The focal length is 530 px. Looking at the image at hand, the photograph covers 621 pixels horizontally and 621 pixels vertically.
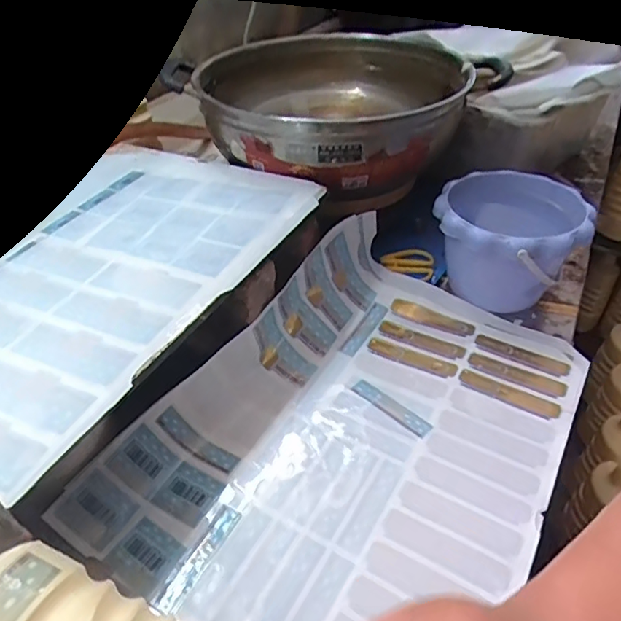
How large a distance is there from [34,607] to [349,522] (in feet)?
0.781

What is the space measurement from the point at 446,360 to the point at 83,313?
0.343m

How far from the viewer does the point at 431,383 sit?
521mm

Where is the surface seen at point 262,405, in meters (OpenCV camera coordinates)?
(-0.045, 0.088, 0.492)

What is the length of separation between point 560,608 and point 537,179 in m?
0.471

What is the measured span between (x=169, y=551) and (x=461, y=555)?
21.6cm

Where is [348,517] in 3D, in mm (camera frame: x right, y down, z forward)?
(29, 160, 413)

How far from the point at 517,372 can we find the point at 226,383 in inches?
11.27

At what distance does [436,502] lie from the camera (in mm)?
419

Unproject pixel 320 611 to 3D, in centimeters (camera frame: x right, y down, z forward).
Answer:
(0.7, 20.7, 36.5)

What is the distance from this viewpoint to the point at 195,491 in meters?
0.434

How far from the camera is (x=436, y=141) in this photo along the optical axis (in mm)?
595

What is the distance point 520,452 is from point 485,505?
6.6 cm

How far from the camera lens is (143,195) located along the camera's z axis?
0.550 meters

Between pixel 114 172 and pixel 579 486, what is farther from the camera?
pixel 579 486

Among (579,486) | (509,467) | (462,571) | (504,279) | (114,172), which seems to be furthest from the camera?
(579,486)

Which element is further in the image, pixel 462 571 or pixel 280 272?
pixel 280 272

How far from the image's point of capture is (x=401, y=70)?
73.4 cm

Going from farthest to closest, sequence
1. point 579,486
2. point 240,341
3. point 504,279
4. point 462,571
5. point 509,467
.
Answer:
point 579,486 > point 504,279 > point 240,341 > point 509,467 > point 462,571

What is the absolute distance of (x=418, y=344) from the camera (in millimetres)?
560

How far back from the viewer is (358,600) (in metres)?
0.368

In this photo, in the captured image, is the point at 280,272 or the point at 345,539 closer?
the point at 345,539

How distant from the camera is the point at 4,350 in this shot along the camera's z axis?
1.275 ft
